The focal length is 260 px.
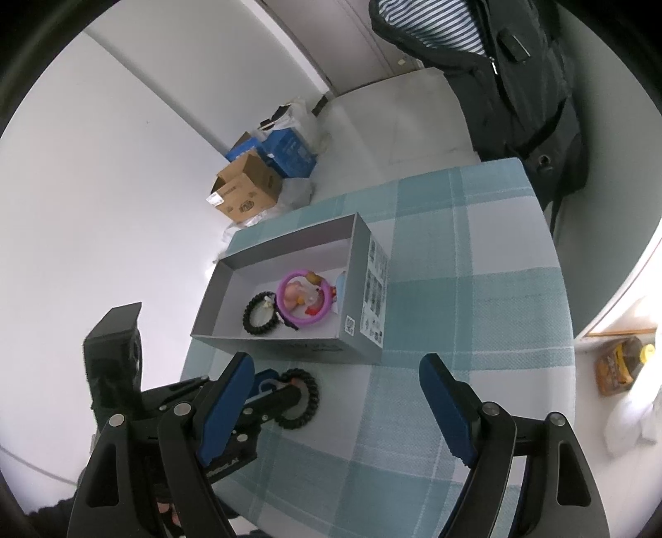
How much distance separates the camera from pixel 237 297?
0.290 m

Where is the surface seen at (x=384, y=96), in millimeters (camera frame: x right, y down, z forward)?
(337, -1364, 1430)

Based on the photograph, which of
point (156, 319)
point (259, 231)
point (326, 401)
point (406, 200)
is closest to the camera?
point (326, 401)

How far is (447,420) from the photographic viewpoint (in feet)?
0.246

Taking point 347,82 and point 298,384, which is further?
point 347,82

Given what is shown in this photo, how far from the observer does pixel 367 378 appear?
18.2 cm

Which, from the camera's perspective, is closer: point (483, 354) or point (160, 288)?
point (483, 354)

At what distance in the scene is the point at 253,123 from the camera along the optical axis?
4.202 feet

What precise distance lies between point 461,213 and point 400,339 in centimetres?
12.5

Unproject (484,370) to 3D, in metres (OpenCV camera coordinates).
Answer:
(0.095, 0.054, 0.140)

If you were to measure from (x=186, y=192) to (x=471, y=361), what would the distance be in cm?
122.2

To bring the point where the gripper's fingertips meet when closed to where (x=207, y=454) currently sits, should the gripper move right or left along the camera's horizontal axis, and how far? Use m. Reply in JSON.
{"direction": "left", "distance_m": 0.041}

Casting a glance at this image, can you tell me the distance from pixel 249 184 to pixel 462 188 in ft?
3.040

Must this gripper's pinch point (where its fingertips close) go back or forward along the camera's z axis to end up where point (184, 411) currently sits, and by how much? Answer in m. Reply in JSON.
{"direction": "back", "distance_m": 0.063}

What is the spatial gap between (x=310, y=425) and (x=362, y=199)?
246 mm

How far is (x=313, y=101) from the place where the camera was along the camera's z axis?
1775 mm

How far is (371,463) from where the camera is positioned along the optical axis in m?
0.146

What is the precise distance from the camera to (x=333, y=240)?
214mm

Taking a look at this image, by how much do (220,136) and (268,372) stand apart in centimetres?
138.9

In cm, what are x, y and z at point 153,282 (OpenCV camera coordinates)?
(-76.5, -1.9, 85.9)

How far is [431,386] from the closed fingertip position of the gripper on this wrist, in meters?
0.052

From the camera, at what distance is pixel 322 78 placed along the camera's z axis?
173.2cm

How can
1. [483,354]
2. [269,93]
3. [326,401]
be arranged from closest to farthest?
[483,354] < [326,401] < [269,93]

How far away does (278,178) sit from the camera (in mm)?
1101

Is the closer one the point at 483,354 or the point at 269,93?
the point at 483,354

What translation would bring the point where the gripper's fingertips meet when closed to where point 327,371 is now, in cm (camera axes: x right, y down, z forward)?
(-0.9, 3.3, 7.4)

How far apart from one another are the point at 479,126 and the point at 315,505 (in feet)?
1.463
